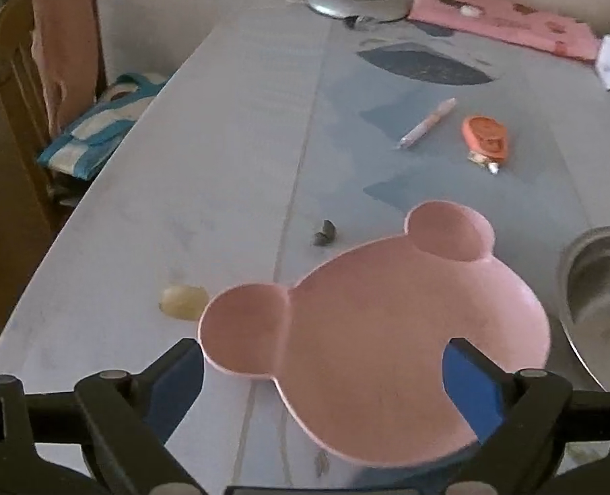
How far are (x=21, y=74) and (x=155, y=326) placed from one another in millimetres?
716

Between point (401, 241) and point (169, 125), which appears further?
point (169, 125)

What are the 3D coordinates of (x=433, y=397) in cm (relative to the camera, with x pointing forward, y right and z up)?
(31.9, 8.5, -10.1)

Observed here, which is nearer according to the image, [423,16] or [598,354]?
[598,354]

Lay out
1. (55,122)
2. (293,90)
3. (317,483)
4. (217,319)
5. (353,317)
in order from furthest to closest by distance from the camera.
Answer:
1. (55,122)
2. (293,90)
3. (353,317)
4. (217,319)
5. (317,483)

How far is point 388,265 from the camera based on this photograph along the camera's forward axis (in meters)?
0.372

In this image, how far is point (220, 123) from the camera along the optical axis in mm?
530

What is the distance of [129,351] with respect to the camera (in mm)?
333

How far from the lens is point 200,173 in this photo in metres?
0.470

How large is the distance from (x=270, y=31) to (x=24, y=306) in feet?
1.800

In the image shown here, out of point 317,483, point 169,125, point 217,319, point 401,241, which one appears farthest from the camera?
point 169,125

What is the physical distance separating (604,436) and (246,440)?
24.6cm

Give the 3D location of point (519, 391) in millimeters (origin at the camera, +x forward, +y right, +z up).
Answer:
(96, 45, -31)

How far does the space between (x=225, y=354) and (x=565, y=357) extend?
0.252 meters

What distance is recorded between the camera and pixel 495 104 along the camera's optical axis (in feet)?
1.973

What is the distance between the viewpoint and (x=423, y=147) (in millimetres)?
520

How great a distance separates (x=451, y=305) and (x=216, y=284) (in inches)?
7.01

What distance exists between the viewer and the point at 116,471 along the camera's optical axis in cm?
6.8

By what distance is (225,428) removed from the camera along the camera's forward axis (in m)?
0.300

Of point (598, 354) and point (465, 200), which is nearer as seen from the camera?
point (598, 354)

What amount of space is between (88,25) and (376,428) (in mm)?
1048

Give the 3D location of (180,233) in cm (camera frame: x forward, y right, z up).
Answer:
(41.5, -10.5, 1.2)

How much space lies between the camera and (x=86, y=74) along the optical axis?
1001 mm
